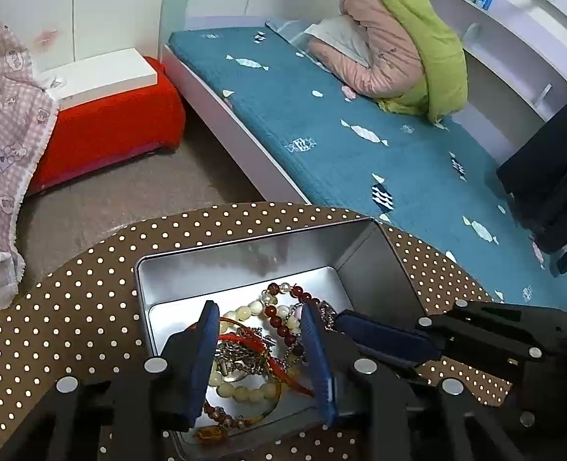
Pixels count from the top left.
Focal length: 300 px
Looking at the teal mattress seen at x=357, y=125 and the brown polka-dot round table seen at x=64, y=310, the camera sits closer to the brown polka-dot round table.
Looking at the silver metal tin seen at x=362, y=256 and the red stool seen at x=113, y=125, the camera sits closer to the silver metal tin.
Looking at pixel x=201, y=167 and pixel x=260, y=187, the camera sits closer to pixel x=260, y=187.
Looking at pixel x=273, y=344 and pixel x=47, y=138, the camera sits closer to pixel x=273, y=344.
Looking at pixel x=423, y=213 and pixel x=81, y=439, the camera sits closer to pixel x=81, y=439.
The z-distance from the camera to pixel x=245, y=294 is 20 cm.
